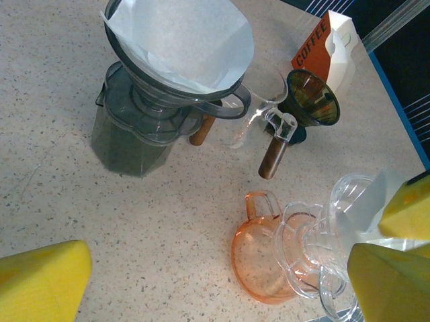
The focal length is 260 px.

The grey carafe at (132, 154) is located 188 mm from the end effector's fingertips.
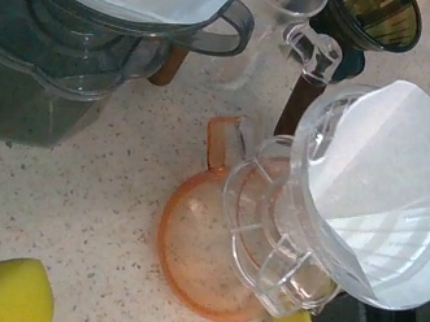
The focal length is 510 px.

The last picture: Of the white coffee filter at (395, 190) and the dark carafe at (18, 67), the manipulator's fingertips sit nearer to the white coffee filter.
